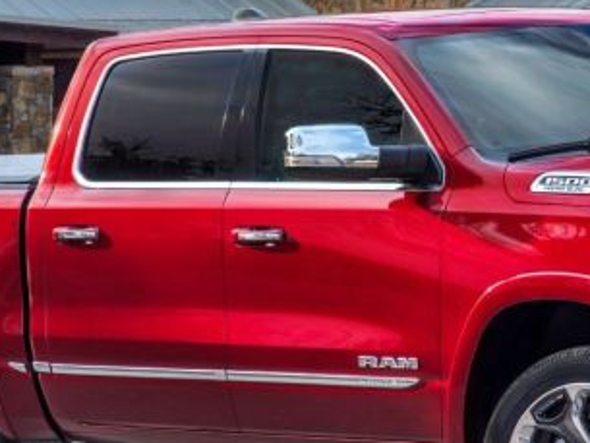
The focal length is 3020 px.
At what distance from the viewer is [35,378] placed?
11699 millimetres

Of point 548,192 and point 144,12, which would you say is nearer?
point 548,192

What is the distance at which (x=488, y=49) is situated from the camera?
36.0 ft

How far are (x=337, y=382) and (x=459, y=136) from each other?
0.97 meters

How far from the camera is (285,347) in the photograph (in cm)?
1082

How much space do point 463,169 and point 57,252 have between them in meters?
1.98

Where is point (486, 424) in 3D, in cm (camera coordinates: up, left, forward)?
(-71, -66, 1048)

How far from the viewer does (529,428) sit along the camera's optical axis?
10.1m

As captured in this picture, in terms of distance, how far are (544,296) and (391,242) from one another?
2.42 ft

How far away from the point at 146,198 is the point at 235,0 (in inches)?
1263

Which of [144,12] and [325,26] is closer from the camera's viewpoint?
[325,26]

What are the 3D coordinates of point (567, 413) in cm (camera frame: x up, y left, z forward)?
(-64, -91, 1002)

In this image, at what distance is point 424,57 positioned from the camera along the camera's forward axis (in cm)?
1085

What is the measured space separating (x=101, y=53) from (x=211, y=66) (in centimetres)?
67

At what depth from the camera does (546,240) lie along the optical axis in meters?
9.99

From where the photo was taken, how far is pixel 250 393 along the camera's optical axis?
36.0ft

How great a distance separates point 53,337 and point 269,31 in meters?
1.47

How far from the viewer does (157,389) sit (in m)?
11.3

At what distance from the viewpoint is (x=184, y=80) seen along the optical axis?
11.5 metres

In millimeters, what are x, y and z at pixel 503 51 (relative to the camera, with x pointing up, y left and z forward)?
(620, -760, 10990)
